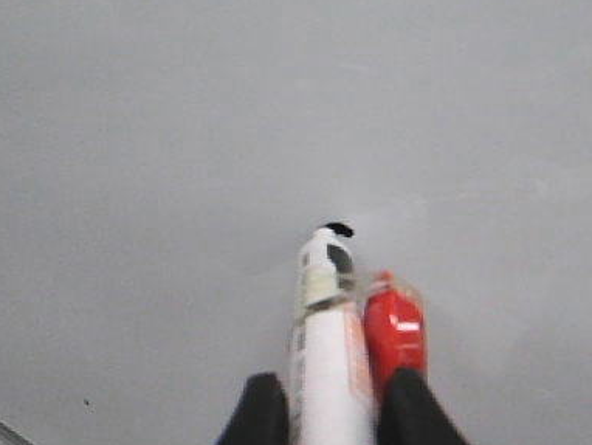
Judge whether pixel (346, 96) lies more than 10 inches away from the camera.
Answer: No
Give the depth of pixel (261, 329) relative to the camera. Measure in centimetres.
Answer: The depth is 23.1 centimetres.
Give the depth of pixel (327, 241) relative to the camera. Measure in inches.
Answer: Approximately 7.3 inches.
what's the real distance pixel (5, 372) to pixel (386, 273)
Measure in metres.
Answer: It comes to 0.198 metres.
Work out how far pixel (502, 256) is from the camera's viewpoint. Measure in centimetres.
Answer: It's 17.7 centimetres away.
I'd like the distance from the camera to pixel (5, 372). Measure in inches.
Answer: Estimated at 12.8 inches.
